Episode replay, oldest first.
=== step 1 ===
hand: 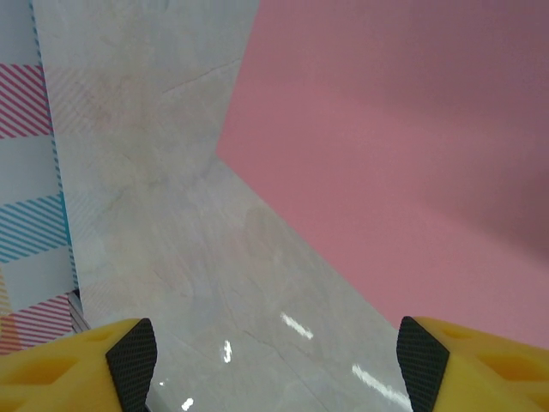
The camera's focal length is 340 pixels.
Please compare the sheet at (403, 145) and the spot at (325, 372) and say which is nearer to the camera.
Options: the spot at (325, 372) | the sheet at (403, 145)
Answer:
the sheet at (403, 145)
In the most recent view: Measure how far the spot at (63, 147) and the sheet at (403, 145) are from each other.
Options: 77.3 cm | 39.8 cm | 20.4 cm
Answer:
39.8 cm
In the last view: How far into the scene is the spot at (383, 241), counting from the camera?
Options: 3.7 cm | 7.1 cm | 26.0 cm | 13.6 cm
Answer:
13.6 cm
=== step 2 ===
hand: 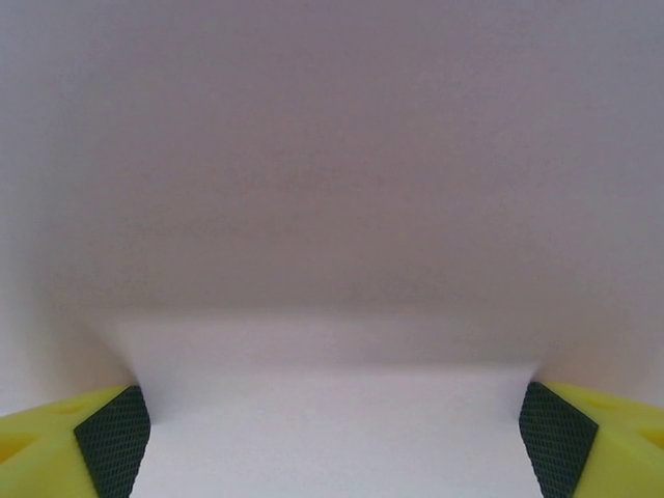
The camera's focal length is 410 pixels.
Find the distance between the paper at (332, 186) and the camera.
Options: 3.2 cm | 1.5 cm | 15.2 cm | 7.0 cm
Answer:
7.0 cm
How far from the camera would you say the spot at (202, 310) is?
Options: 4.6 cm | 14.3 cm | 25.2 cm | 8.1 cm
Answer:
8.1 cm
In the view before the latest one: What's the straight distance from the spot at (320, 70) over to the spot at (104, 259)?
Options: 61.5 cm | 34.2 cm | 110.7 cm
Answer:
34.2 cm
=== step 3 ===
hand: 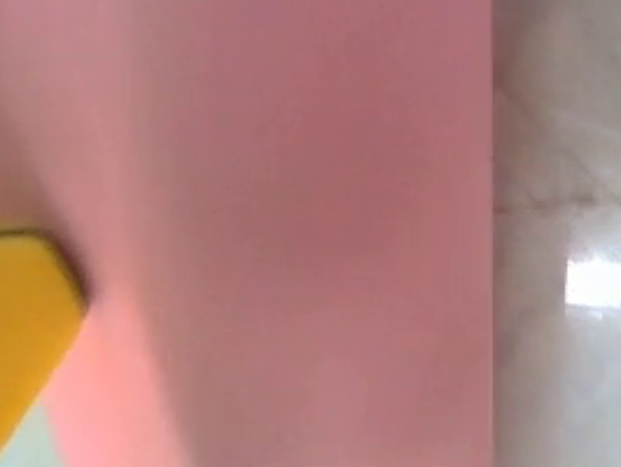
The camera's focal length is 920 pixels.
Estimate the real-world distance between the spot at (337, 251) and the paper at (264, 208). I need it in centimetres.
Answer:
1.0 cm
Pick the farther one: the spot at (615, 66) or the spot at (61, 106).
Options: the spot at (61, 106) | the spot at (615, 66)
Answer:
the spot at (61, 106)
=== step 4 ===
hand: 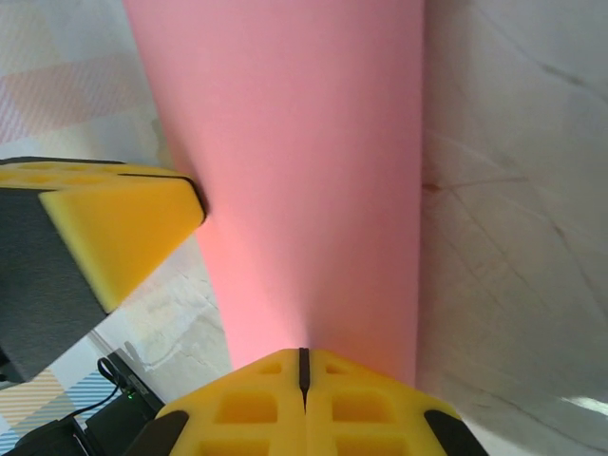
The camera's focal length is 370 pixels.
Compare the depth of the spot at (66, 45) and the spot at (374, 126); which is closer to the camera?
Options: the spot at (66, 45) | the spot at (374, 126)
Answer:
the spot at (374, 126)
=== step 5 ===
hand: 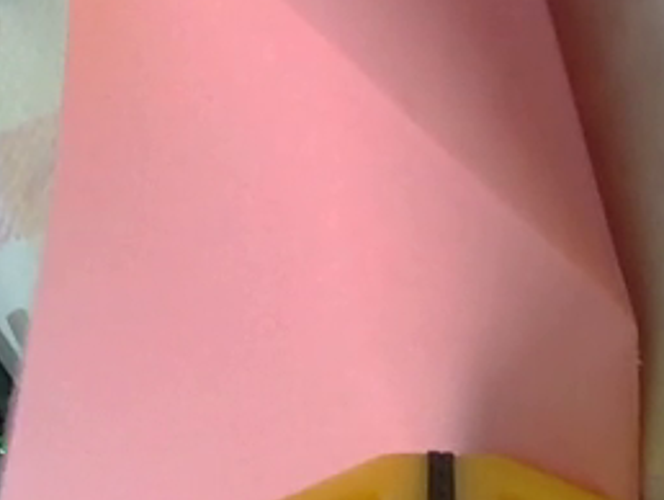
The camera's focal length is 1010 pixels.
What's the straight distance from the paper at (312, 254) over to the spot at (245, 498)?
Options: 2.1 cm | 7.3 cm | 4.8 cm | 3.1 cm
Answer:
4.8 cm
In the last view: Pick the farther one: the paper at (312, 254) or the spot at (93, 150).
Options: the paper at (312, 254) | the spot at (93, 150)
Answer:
the spot at (93, 150)
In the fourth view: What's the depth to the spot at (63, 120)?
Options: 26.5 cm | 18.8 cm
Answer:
18.8 cm
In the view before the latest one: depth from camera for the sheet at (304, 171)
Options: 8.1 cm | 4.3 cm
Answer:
8.1 cm
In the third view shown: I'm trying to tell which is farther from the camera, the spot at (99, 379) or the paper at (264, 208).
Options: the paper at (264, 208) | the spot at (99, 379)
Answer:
the spot at (99, 379)
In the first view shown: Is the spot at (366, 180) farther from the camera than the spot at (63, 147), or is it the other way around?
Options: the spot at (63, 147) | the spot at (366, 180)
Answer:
the spot at (63, 147)
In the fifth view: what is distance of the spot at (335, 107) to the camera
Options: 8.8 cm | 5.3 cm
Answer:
8.8 cm
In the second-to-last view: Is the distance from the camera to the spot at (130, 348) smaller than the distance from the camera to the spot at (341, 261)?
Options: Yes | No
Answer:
No
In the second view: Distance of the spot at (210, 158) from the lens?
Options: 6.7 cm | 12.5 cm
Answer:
6.7 cm
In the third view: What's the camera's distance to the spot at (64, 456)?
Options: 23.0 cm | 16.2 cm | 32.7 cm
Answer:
16.2 cm
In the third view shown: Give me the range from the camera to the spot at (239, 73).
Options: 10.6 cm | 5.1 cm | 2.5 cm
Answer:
10.6 cm
